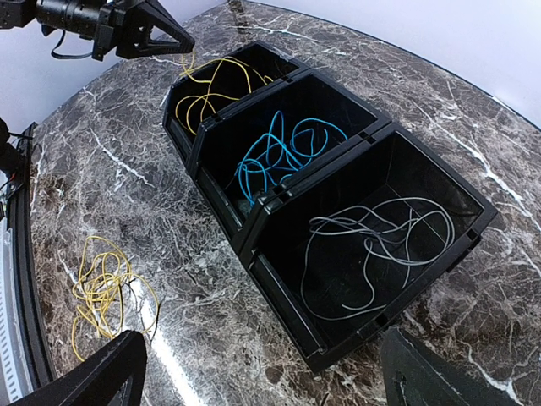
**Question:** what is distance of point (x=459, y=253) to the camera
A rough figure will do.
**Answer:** It's roughly 16 cm from the lens.

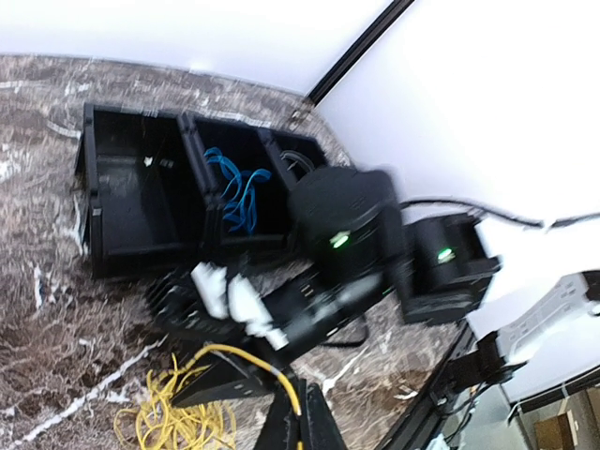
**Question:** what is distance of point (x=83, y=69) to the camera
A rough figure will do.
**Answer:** It's roughly 39 cm from the lens.

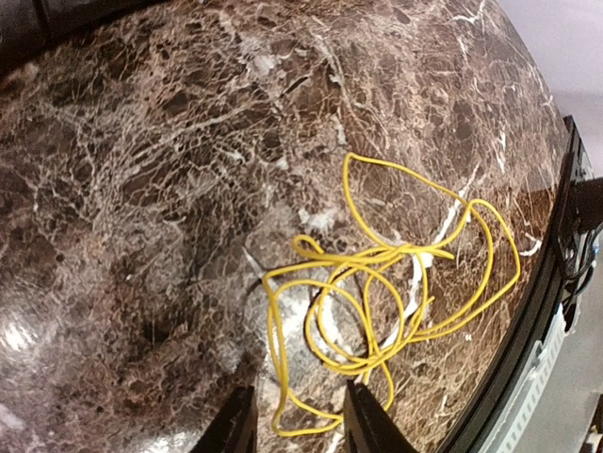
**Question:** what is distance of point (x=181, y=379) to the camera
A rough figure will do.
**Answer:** It's roughly 11 cm from the lens.

